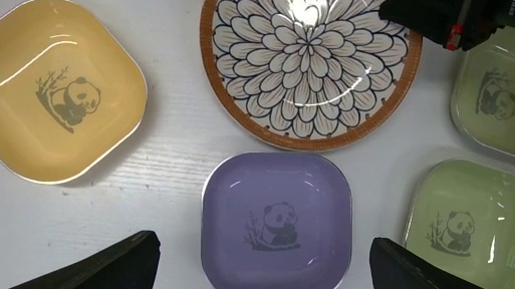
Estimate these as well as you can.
What advance is still needed to bring the fingertips level with the lavender dish @ 276,227, in inches? Tell me briefly.
Answer: 5.9 inches.
